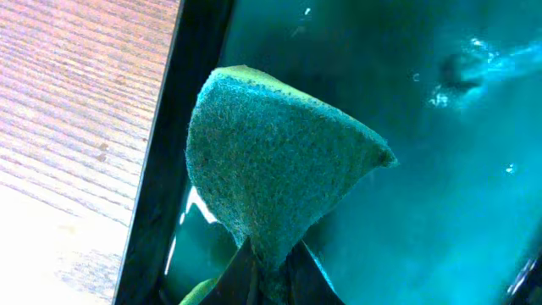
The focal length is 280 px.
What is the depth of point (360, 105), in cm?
12.9
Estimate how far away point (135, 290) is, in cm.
14.3
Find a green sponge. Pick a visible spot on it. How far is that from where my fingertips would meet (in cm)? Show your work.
Where the fingertips would meet: at (270, 250), depth ≈ 9.5 cm
Green sponge: at (271, 161), depth ≈ 8.0 cm
Ahead = object depth - fingertip depth = 8.0 - 9.5 = -1.5 cm
Right of the fingertips ≈ 0.0 cm
Down from the fingertips ≈ -3.1 cm
Straight-line distance = √(ahead² + right² + down²) = √((-1.5)² + 0.0² + (-3.1)²) = 3.4 cm
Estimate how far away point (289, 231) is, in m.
0.083
